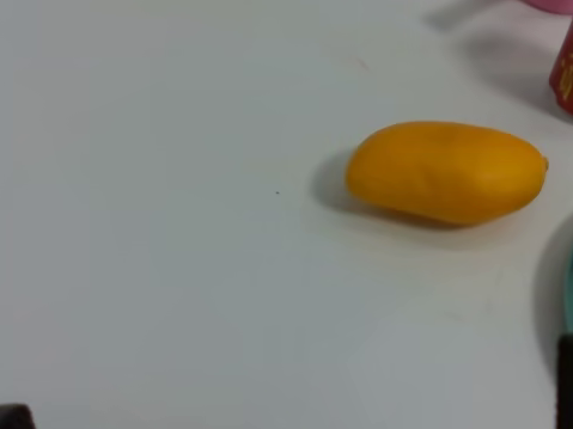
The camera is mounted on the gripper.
- So how far away from us is point (305, 359) in this picture? Use metres.
- 0.41 m
- Find the distance between point (436, 177) and point (524, 196). Use metres.
- 0.06 m
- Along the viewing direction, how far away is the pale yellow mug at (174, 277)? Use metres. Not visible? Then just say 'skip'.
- skip
